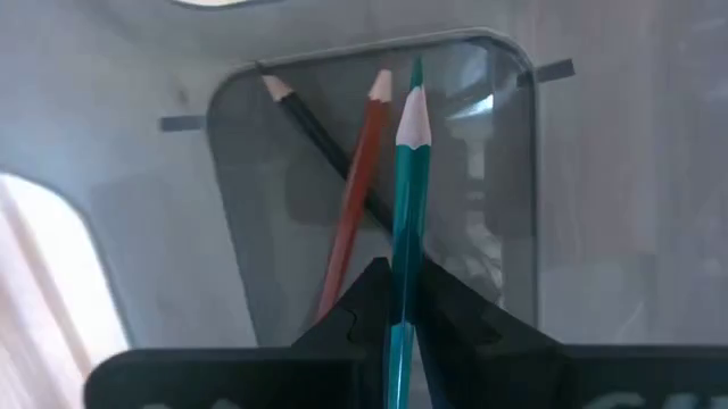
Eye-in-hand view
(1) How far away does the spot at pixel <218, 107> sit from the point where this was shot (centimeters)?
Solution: Roughly 14.1 centimeters.
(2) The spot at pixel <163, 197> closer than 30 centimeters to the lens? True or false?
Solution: True.
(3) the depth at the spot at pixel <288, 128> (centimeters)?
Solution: 14.0 centimeters, roughly.
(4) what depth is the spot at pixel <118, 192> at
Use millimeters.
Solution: 156 millimeters.
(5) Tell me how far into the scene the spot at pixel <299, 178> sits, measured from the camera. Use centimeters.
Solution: Roughly 14.4 centimeters.
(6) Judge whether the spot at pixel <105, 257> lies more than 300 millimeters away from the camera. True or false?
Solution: False.
